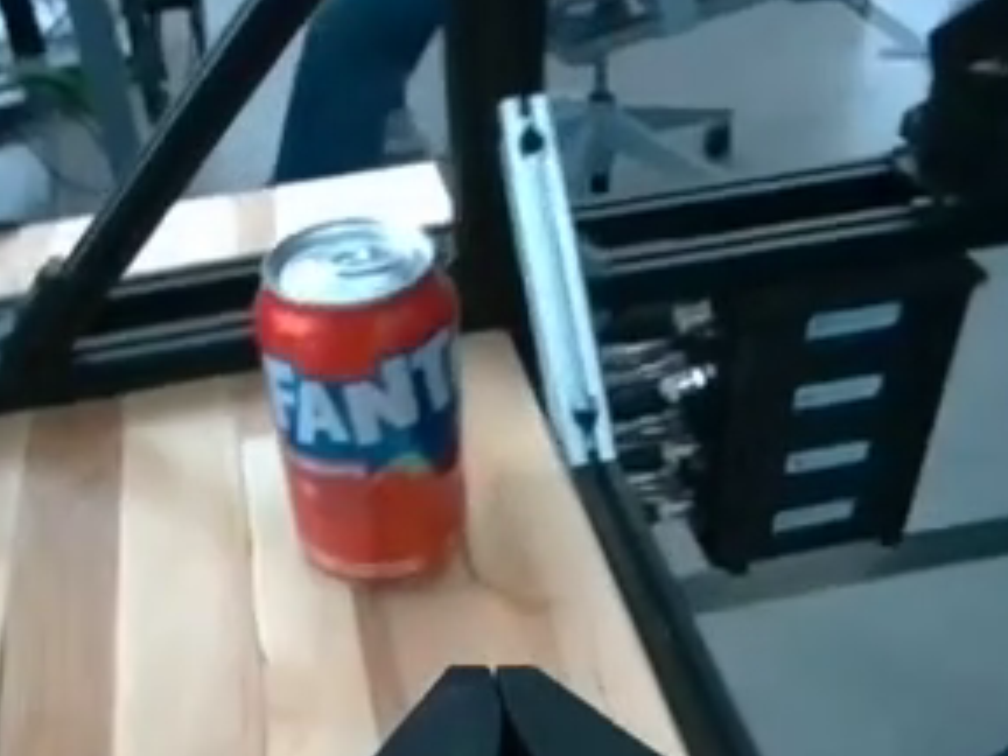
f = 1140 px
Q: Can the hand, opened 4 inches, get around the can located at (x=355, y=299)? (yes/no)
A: Yes
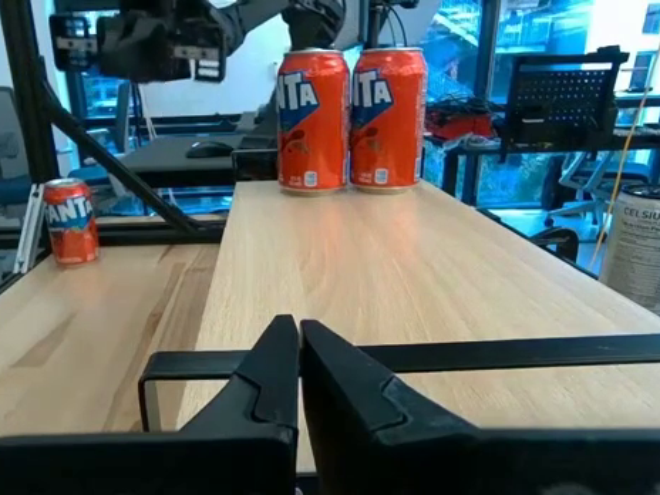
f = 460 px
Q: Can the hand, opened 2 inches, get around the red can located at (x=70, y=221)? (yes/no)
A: No
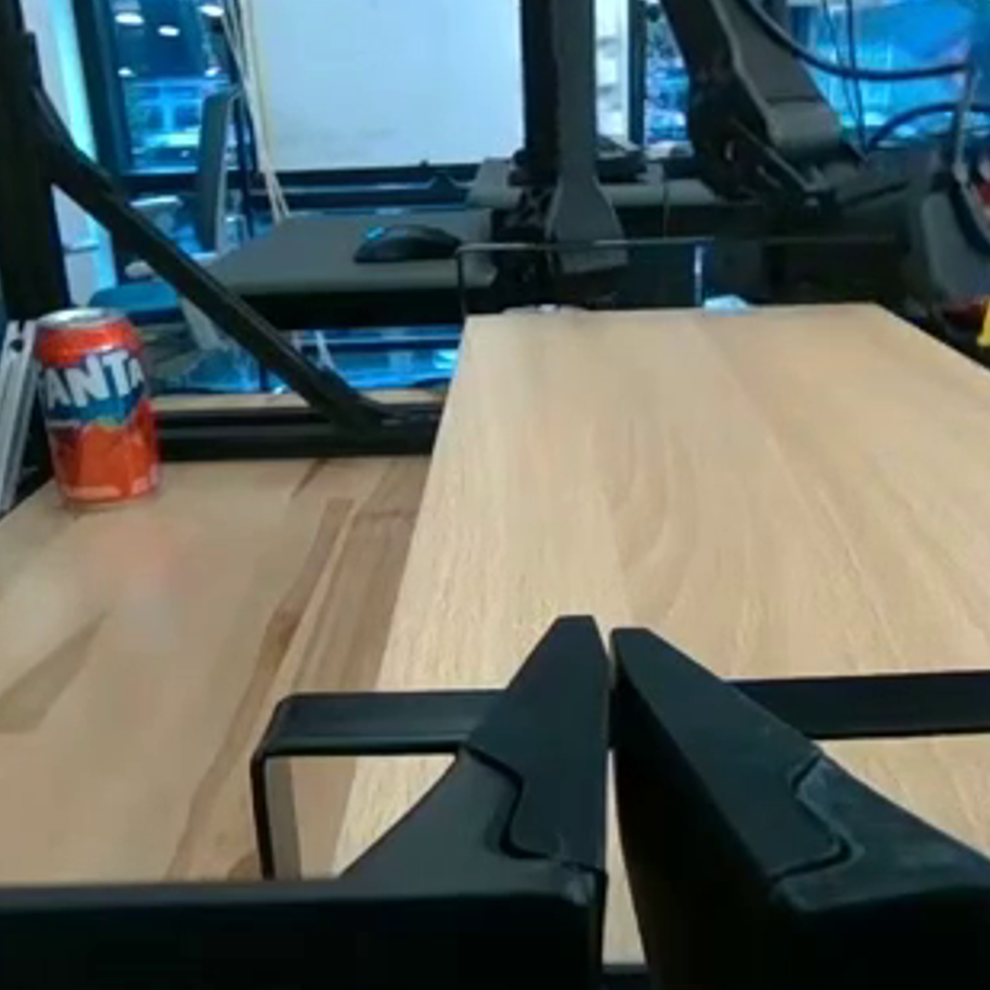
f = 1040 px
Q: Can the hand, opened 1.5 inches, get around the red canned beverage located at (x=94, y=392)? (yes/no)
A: No
